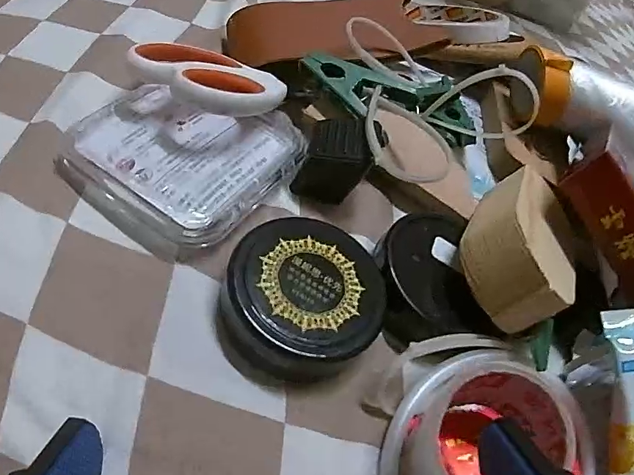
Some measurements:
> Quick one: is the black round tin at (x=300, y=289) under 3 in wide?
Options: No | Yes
Yes
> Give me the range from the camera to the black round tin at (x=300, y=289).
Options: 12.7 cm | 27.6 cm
12.7 cm
